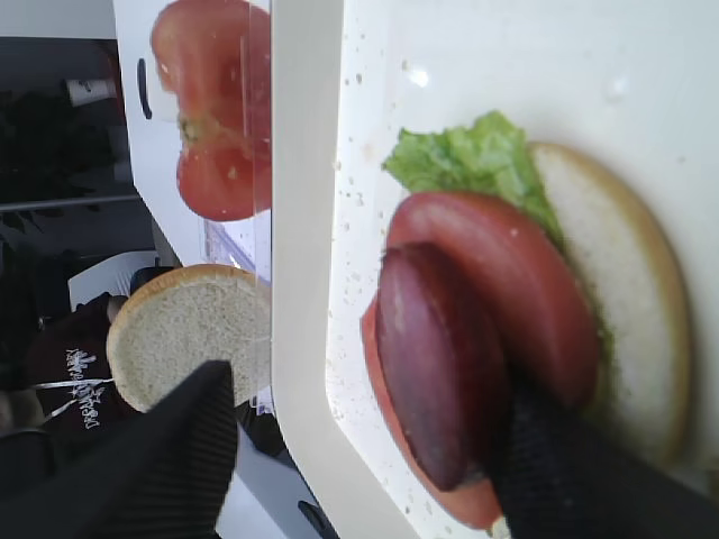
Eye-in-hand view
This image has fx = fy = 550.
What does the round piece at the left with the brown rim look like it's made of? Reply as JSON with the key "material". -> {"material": "bread"}
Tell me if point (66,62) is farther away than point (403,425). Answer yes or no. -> yes
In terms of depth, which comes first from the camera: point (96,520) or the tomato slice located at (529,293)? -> point (96,520)
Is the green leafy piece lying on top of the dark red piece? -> No, the green leafy piece sticks out beside the red pieces, next to the pale round one.
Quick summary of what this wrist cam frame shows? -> Dark gripper fingers are close to a stack of sandwich-like food pieces on a white surface, with more food pieces and a person in dark clothing off to the left.
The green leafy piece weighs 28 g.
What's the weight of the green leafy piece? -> 28 g
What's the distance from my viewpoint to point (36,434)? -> 42.3 centimeters
